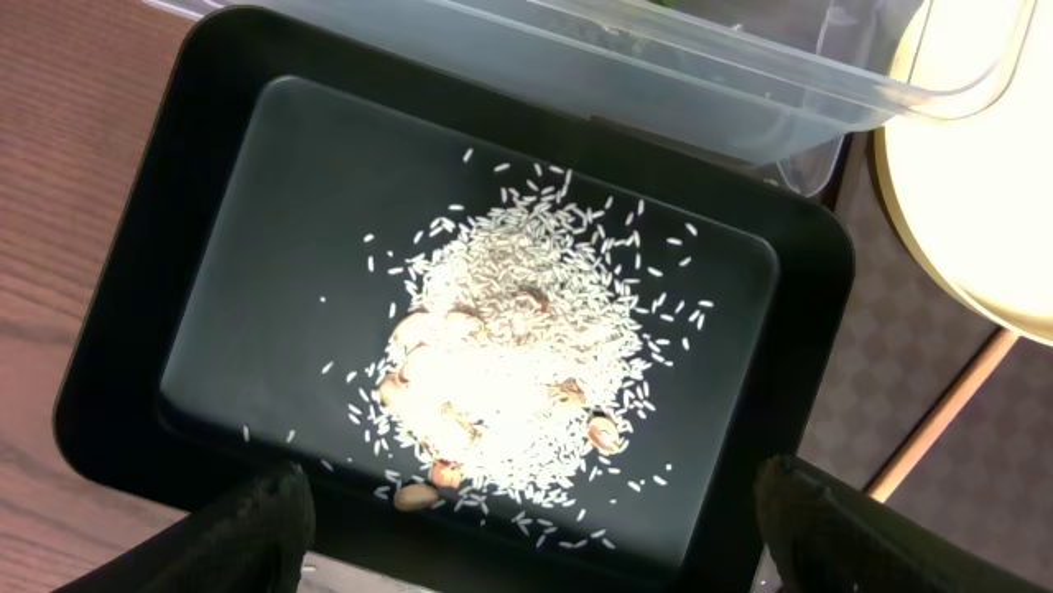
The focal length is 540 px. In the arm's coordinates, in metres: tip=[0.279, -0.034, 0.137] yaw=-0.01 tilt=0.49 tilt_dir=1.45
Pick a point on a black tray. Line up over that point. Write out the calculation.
Black tray: at (316, 132)
Spot straight below the gripper: (508, 384)
Offset right in the image: about -0.086 m
Offset up in the image: about 0.110 m
Image right, in the arm's axes = (cos(yaw), sin(yaw)) = (cos(-0.01), sin(-0.01)) = (1.000, -0.010)
Image up, in the arm's axes = (-sin(yaw), cos(yaw)) = (0.010, 1.000)
Move = offset right * image right + offset up * image up = -0.086 * (1.000, -0.010) + 0.110 * (0.010, 1.000) = (-0.085, 0.111) m
Goal = tip + move = (0.279, -0.034) + (-0.085, 0.111) = (0.194, 0.077) m
Distance to move = sqrt((-0.085)^2 + 0.111^2) = 0.140 m
Lined up to begin with (within 0.02 m)? 0.140 >= 0.02, so no
